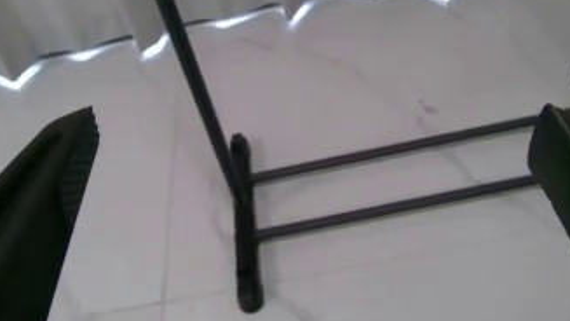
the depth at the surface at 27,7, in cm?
148.0 cm

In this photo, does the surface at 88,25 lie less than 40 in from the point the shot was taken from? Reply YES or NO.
NO

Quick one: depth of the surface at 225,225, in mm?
1052 mm

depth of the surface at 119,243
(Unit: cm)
106.7 cm

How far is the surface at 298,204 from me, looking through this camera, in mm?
1055 mm

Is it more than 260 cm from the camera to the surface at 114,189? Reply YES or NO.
NO

